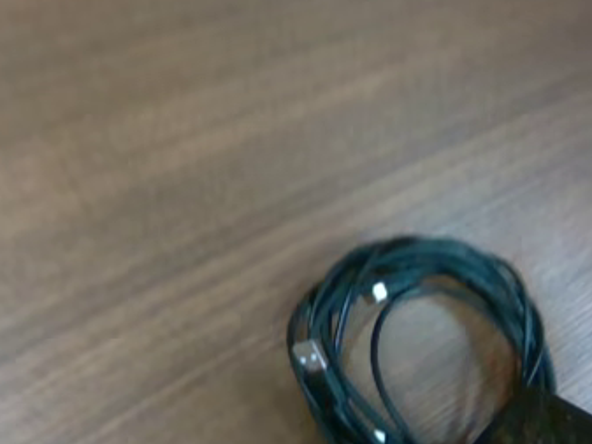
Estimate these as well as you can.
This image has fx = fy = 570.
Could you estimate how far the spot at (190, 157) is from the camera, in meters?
About 0.298 m from the camera.

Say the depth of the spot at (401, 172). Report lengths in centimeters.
I'd say 33.2 cm.

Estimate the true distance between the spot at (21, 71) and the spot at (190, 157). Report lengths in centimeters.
Around 10.2 cm, point to point.

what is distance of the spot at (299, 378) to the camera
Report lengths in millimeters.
The depth is 248 mm.

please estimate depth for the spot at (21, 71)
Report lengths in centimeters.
Looks like 29.1 cm.

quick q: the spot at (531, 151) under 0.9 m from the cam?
yes

